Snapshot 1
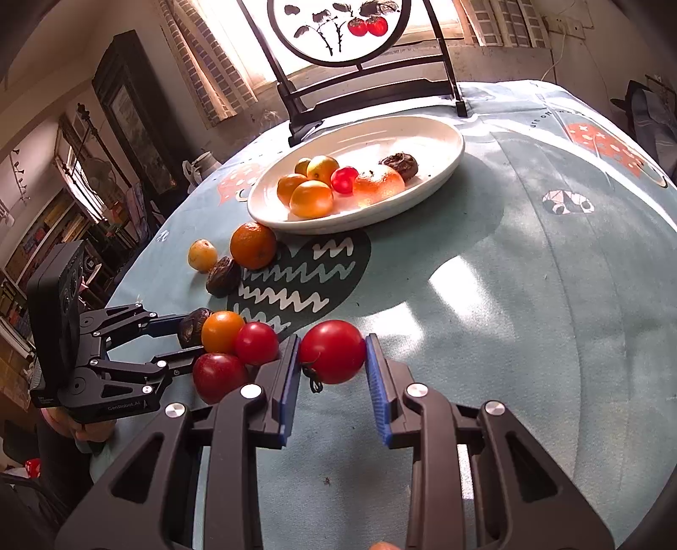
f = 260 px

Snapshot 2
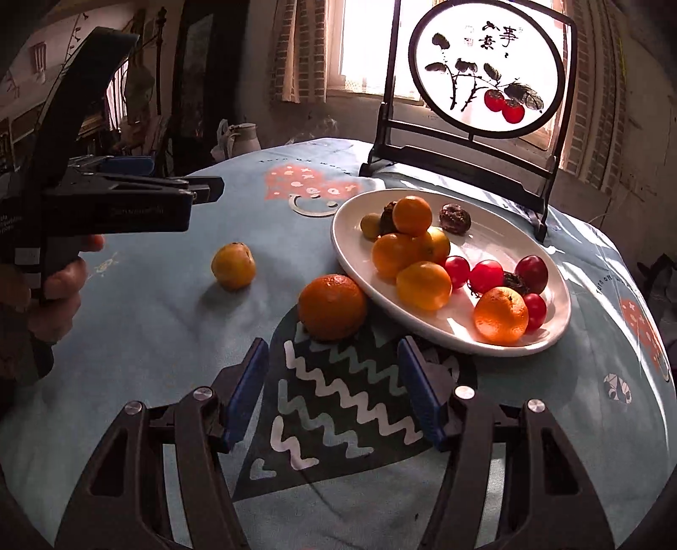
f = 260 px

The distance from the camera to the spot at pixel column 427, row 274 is 178 mm.
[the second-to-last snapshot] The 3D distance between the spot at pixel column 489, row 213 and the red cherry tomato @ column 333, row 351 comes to 163 mm.
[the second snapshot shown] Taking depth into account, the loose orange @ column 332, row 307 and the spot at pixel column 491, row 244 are 247 mm apart.
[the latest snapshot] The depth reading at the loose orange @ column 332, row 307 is 160 mm.
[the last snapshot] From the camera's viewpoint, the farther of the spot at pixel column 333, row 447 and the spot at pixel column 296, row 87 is the spot at pixel column 296, row 87.
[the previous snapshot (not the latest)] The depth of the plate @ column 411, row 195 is 181 mm.
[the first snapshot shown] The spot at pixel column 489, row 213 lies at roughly 177 mm from the camera.
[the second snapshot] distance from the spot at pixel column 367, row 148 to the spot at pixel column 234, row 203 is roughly 441 mm
